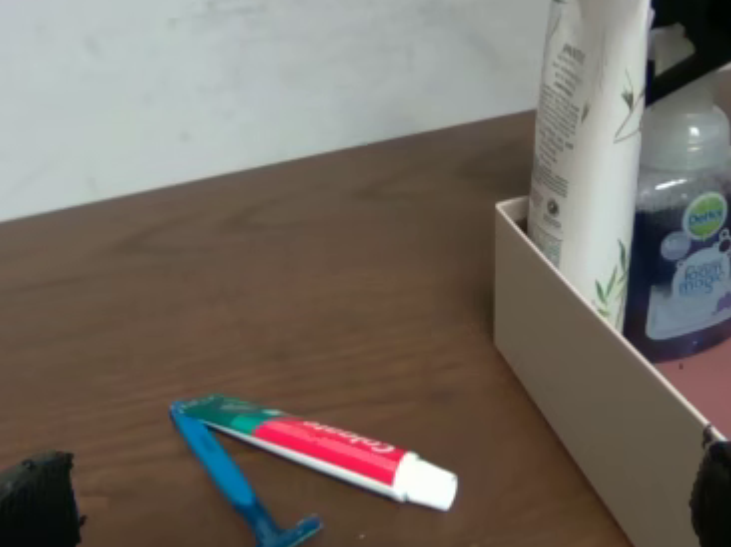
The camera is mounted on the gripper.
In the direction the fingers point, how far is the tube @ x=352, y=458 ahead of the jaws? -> around 15.0 centimetres
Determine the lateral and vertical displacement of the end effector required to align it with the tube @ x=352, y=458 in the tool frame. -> 0.9 centimetres left, then 14.0 centimetres down
